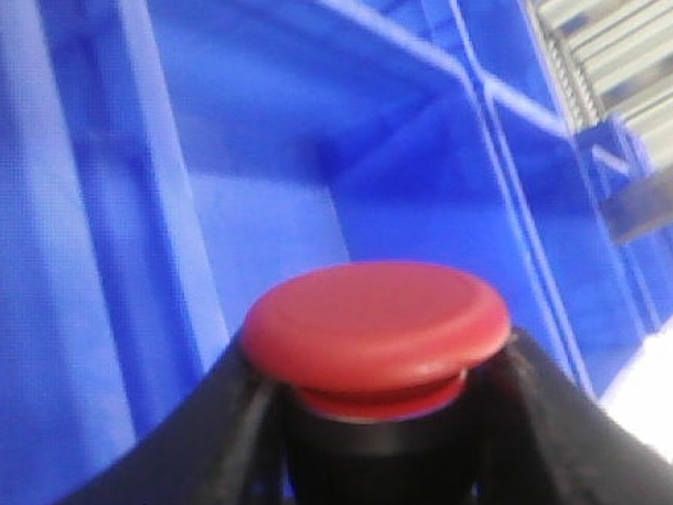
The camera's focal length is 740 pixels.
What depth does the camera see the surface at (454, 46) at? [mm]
Depth: 693 mm.
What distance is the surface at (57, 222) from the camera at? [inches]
Maybe 8.1 in.
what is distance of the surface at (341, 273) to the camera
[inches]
Looks like 4.9 in.
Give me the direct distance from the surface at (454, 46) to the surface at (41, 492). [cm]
Roughly 58.2 cm in a straight line.
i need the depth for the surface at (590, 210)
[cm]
Roughly 98.7 cm from the viewpoint.
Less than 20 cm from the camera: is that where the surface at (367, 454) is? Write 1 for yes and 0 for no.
1
